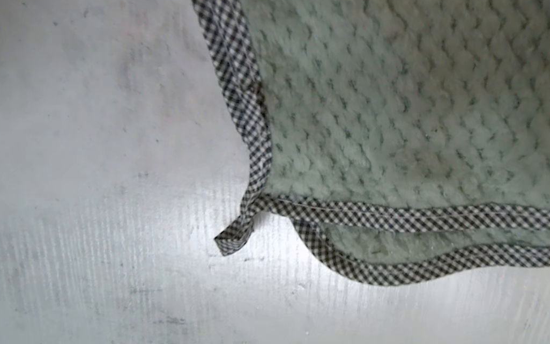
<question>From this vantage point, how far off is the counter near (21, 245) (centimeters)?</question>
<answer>23.0</answer>
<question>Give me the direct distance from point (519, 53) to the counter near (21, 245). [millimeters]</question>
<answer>254</answer>
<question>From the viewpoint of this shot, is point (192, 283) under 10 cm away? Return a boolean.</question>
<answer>False</answer>
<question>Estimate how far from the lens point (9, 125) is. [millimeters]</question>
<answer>208</answer>
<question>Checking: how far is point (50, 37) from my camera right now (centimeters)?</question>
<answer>18.7</answer>
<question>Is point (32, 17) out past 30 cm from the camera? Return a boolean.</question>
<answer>False</answer>
